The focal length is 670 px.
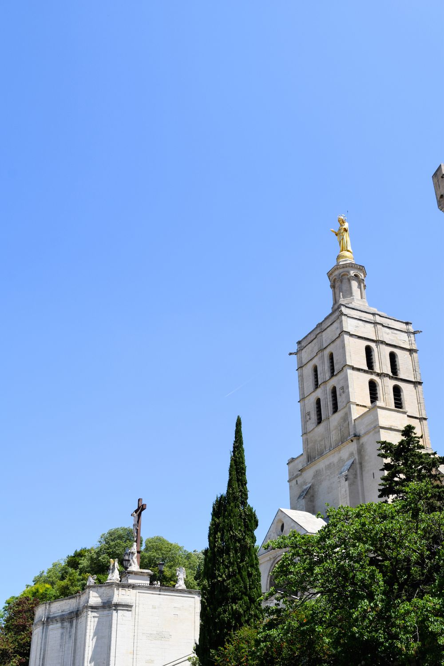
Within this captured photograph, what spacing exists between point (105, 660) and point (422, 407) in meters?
26.9

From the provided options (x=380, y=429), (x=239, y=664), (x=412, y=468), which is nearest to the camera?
(x=239, y=664)

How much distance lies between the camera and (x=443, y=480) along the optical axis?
120 ft

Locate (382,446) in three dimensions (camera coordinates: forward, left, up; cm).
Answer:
(3048, -728, -515)

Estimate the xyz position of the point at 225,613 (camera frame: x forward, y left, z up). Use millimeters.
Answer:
(21953, -109, -9177)

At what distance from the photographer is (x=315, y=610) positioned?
17.0 m

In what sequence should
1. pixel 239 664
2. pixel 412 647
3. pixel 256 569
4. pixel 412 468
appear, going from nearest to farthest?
pixel 412 647 < pixel 239 664 < pixel 256 569 < pixel 412 468

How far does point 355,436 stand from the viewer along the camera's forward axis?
4188cm

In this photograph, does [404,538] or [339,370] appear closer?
[404,538]

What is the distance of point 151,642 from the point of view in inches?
1169

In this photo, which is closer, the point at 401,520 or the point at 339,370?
the point at 401,520

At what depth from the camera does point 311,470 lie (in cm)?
4591

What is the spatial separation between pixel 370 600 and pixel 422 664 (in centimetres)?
174

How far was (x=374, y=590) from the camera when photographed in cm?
1606

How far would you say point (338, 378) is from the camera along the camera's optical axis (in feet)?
152

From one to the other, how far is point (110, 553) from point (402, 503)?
123 feet

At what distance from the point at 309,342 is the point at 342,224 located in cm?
1054

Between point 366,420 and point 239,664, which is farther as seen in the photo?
point 366,420

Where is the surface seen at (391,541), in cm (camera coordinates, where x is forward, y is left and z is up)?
(1736, -438, -538)

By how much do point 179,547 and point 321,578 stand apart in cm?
3802

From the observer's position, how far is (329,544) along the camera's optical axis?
58.2 ft

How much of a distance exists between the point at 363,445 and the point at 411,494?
907 inches

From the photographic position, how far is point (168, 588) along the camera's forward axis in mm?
31016
